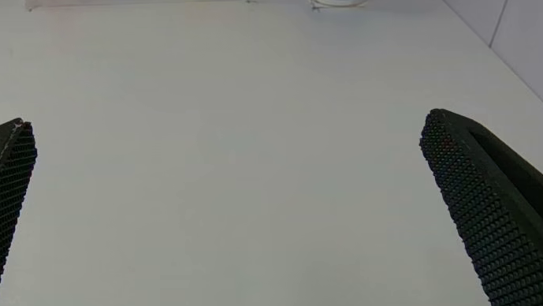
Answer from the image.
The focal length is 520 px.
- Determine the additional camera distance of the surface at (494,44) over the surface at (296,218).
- 172 millimeters
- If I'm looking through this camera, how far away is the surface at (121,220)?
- 287 millimeters
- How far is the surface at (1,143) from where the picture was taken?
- 103 millimeters
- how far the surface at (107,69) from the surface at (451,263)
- 297 millimeters
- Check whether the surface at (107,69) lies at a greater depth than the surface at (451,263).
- yep
